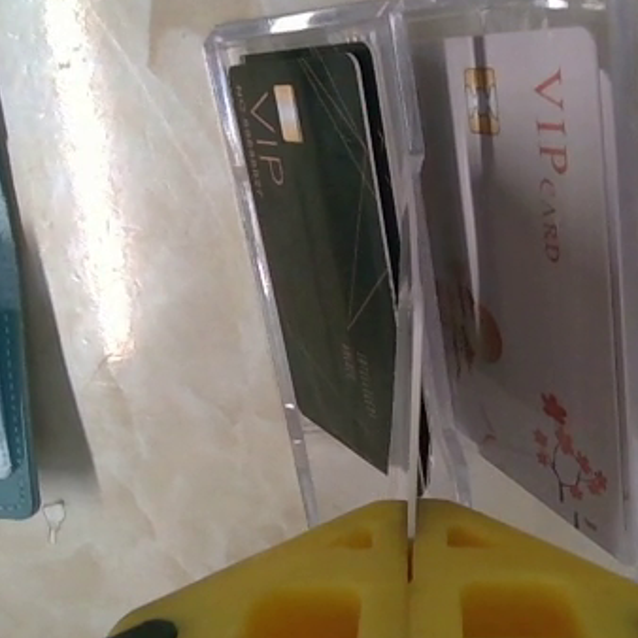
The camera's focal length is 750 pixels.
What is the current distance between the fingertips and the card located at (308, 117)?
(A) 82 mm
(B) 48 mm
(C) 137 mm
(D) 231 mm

A

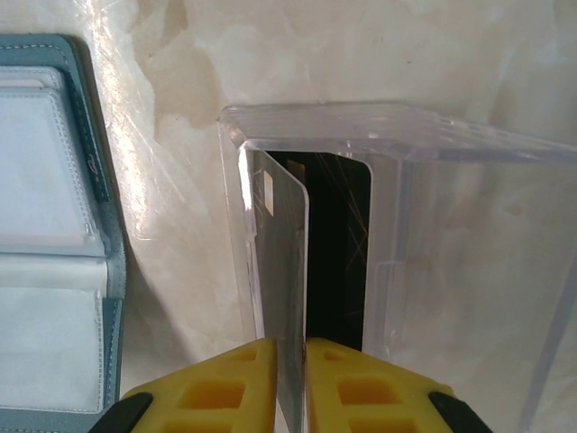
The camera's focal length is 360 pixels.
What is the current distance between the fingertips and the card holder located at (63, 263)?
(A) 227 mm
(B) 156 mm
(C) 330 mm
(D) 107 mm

D

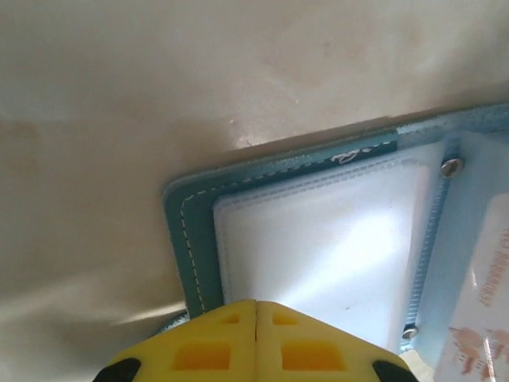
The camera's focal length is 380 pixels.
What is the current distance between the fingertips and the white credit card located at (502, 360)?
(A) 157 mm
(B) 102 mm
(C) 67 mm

C

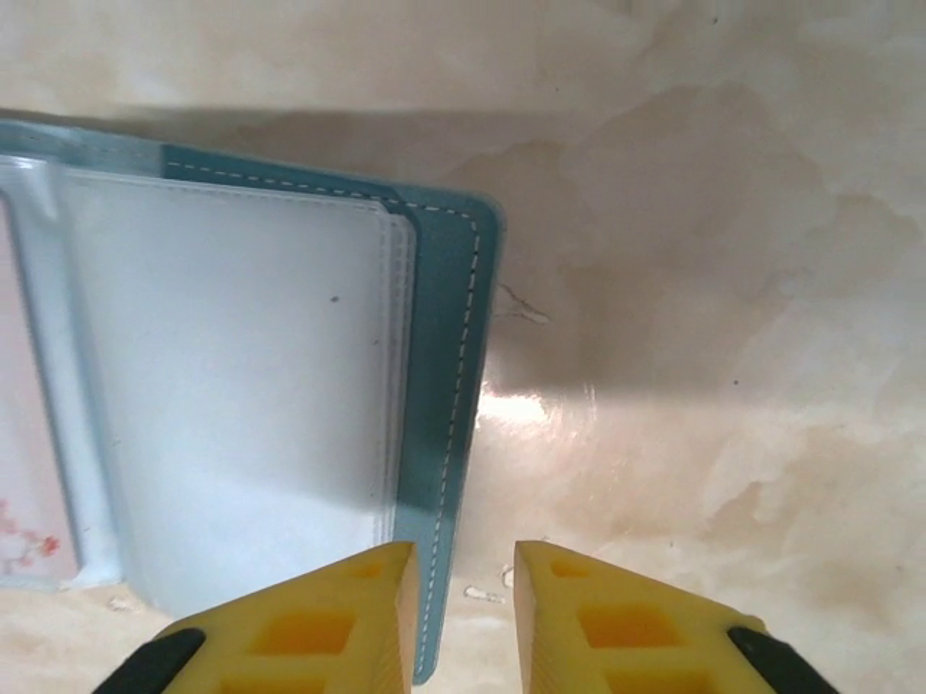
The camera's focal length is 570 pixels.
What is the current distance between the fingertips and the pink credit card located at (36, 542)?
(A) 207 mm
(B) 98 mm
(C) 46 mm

B

